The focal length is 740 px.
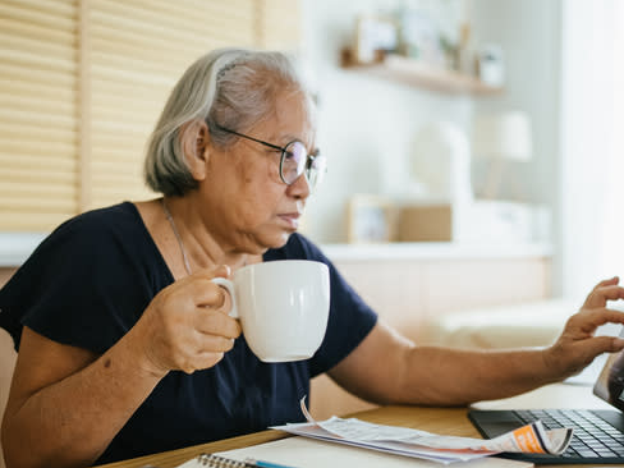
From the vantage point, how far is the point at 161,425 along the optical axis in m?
1.10

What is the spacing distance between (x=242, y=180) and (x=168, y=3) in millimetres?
1464

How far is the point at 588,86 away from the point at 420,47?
933mm

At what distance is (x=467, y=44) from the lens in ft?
12.9

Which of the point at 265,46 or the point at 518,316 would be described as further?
the point at 265,46

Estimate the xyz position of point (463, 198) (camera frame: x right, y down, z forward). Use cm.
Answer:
(68, -16, 332)

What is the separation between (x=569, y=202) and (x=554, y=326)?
6.25 feet

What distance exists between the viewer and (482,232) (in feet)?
11.1

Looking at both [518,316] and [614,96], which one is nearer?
[518,316]

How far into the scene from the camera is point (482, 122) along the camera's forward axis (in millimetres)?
3668

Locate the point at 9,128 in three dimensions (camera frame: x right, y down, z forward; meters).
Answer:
(-0.83, -0.29, 2.06)

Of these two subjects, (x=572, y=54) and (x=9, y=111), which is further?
(x=572, y=54)

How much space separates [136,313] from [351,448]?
439mm

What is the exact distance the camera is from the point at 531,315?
7.91 ft

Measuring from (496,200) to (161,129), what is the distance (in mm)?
3124

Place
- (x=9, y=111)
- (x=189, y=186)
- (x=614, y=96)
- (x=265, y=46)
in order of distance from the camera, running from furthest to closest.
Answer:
(x=614, y=96) > (x=265, y=46) > (x=9, y=111) > (x=189, y=186)

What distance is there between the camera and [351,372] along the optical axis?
136 centimetres

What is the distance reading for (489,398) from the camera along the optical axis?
1187 mm

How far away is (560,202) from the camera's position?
12.8 feet

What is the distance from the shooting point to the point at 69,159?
2.22 m

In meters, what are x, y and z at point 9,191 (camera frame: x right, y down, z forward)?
(-0.83, -0.12, 2.06)

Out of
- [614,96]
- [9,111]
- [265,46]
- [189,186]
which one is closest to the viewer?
[189,186]

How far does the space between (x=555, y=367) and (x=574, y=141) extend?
290 centimetres
